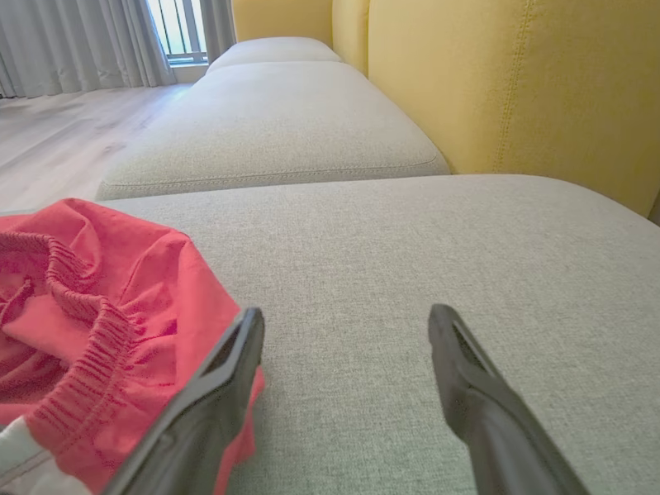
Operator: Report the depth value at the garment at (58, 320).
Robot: 7.2 inches.
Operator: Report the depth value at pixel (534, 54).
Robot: 20.7 inches.
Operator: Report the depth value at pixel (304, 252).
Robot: 12.0 inches.
